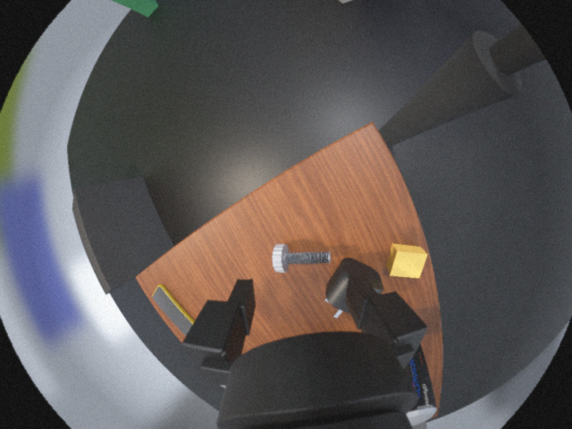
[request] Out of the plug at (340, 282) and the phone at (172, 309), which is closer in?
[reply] the plug
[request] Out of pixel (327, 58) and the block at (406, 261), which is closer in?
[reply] the block at (406, 261)
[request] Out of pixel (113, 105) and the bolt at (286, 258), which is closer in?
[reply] the bolt at (286, 258)
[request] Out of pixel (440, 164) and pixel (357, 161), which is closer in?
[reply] pixel (357, 161)
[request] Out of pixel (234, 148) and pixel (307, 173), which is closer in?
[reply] pixel (307, 173)
